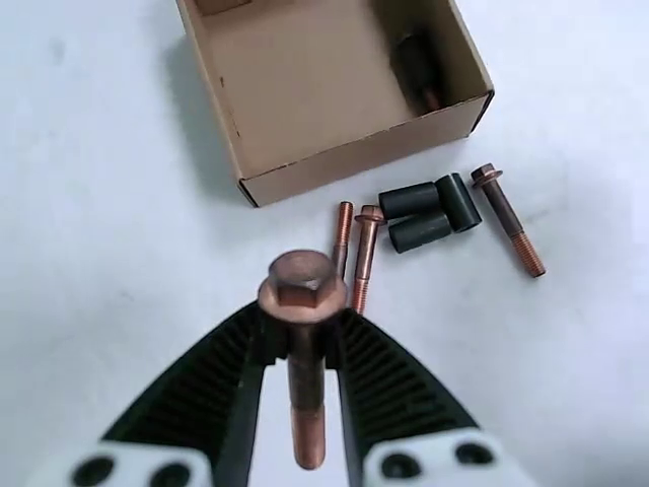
Q: Looking at this photo, what's the depth of the spot at pixel column 316, row 333? A rough figure will do.
A: about 12 centimeters
Q: Now determine: the spot at pixel column 489, row 136 or the bolt near column 301, row 289, which is farther from the camera?
A: the spot at pixel column 489, row 136
Q: Estimate the distance between the camera and the spot at pixel column 126, row 262. A rough figure will do.
A: about 31 centimeters
Q: distance from camera to the spot at pixel column 554, row 215? A rough figure will do.
A: about 29 centimeters
